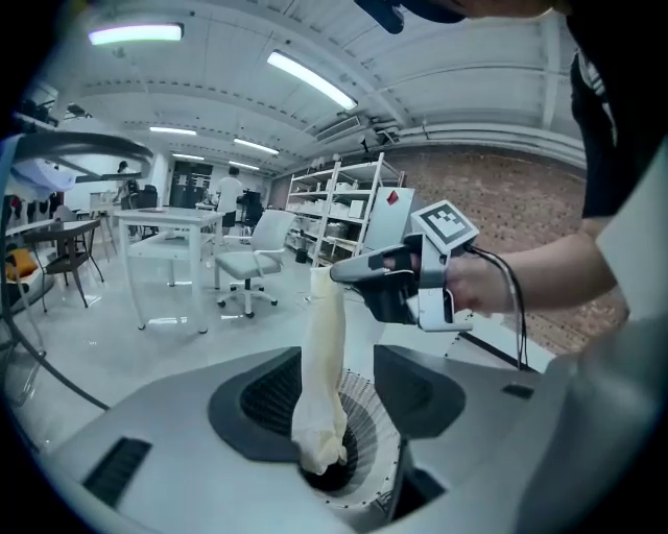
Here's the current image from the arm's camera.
Check whether the distance from the camera to the point at (228, 139) exceeds 5 feet.
Yes
What distance separates the point at (217, 312) from the point at (228, 139)?
Roughly 15.7 feet
What's the distance to the point at (353, 132) from the camera position?
Roughly 7.6 feet
is the camera less than 1.5 feet away from the point at (217, 312)
No
I'd like the distance from the camera to the point at (234, 320).
Roughly 3.6 feet
I need to know if the point at (383, 169) is closer than 3 feet to the camera.
No
